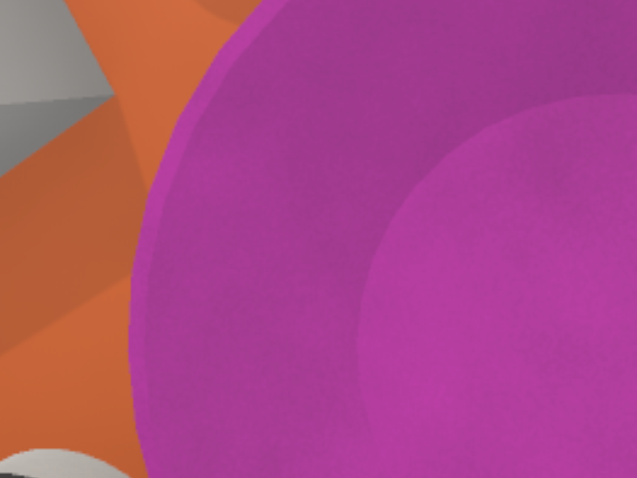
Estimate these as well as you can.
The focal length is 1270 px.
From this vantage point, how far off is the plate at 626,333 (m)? 0.189m
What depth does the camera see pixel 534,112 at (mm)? 190mm
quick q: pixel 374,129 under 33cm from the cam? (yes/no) yes
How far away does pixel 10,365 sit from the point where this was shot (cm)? 24.0cm
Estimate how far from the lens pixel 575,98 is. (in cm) 18.7cm
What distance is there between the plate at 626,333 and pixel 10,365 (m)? 0.116m
